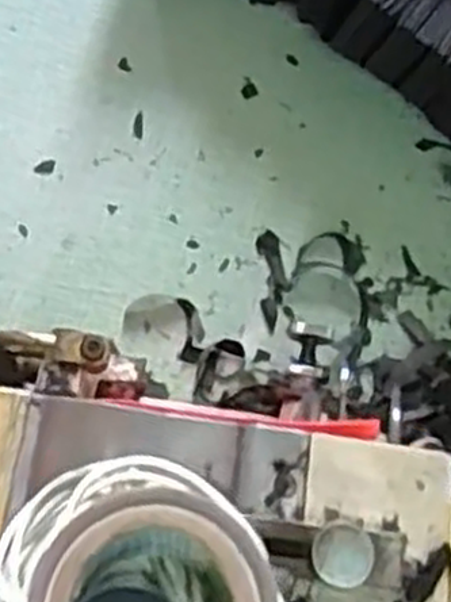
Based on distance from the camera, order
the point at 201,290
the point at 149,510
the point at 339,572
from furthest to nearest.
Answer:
the point at 201,290 → the point at 339,572 → the point at 149,510

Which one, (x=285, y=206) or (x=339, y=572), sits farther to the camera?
(x=285, y=206)

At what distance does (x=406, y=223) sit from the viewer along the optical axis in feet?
1.892

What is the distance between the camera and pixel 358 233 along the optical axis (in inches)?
22.52

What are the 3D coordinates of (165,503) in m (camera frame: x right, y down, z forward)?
(-0.012, 0.041, 0.208)

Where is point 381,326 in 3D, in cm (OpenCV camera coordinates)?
(8.9, 1.4, 56.6)

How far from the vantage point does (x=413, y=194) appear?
58.3 centimetres

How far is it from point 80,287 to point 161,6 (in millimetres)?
187

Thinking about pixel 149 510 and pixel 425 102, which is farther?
pixel 425 102

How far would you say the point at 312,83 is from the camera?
23.31 inches

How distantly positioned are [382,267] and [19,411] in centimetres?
25.0

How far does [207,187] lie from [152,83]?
0.074 metres

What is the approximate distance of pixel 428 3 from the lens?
52.8 centimetres

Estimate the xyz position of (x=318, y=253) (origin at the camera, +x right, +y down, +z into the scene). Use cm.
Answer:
(5.4, -2.8, 56.8)

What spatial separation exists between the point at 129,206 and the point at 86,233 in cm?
3.0

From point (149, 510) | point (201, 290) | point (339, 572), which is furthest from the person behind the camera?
point (201, 290)

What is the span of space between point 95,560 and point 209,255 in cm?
37.2

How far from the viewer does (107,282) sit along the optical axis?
55.8 centimetres

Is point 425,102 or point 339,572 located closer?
point 339,572

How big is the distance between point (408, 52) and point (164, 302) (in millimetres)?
196

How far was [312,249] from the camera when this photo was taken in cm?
56.8

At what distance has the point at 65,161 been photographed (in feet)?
1.875

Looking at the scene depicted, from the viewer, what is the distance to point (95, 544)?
20.4cm
